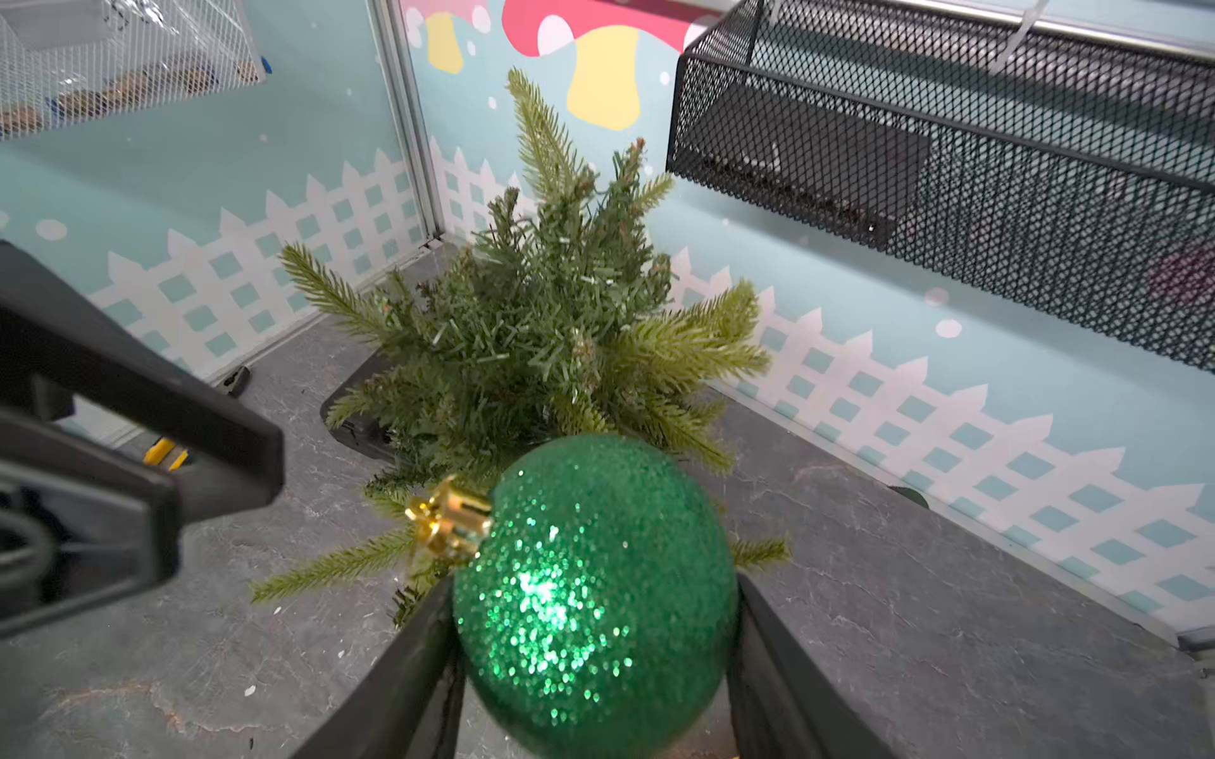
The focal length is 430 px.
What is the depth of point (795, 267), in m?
0.511
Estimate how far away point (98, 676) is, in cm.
37.0
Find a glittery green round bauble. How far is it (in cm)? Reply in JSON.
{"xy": [597, 589], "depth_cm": 6.9}
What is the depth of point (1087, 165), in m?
0.205
